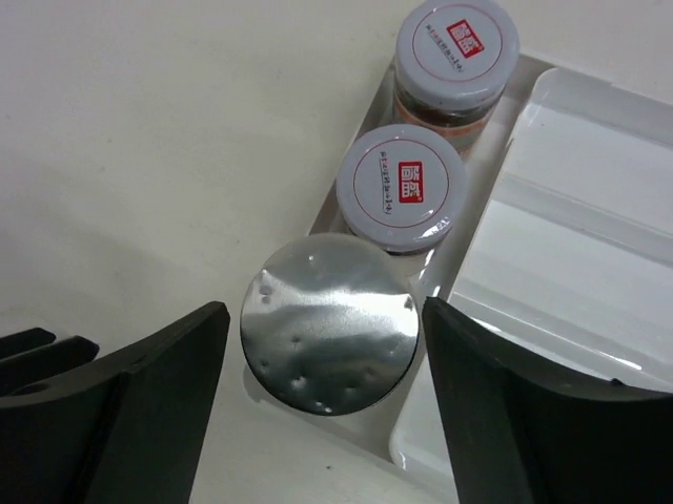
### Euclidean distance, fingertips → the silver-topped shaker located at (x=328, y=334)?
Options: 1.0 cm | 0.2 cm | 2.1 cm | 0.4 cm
2.1 cm

